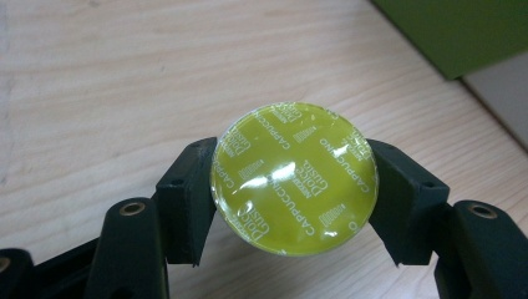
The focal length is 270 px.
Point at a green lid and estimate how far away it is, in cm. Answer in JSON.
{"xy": [294, 175], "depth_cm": 8.3}
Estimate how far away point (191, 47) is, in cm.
20.0
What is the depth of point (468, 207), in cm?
6.7
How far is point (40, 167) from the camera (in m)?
0.144
